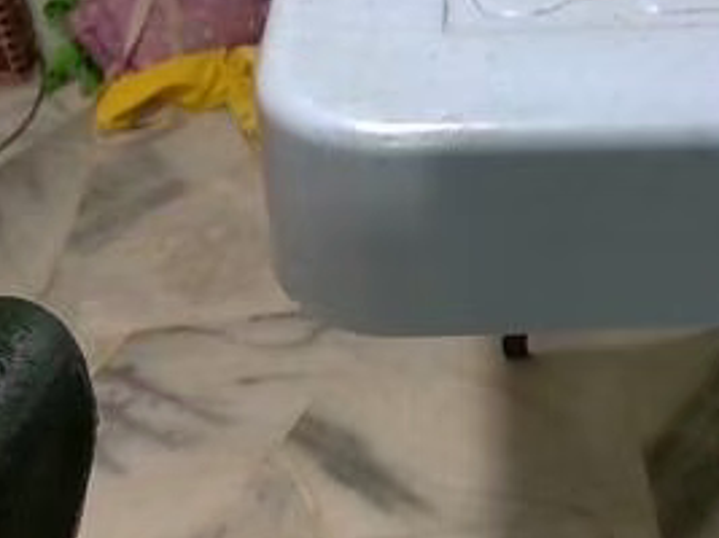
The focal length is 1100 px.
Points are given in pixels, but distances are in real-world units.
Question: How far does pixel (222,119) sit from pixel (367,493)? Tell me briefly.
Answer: Between pixel (367,493) and pixel (222,119), the distance is 64.9 centimetres.

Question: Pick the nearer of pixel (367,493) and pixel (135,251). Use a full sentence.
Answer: Looking at pixel (367,493) and pixel (135,251), the camera sits closer to pixel (367,493).

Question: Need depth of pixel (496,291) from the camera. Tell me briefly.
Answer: The image puts pixel (496,291) at a depth of 18.8 centimetres.

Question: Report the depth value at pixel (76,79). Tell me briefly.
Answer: Measured from the camera, pixel (76,79) is 155.7 centimetres away.

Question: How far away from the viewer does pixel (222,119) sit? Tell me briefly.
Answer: Looking through the camera, pixel (222,119) is about 147.8 centimetres away.

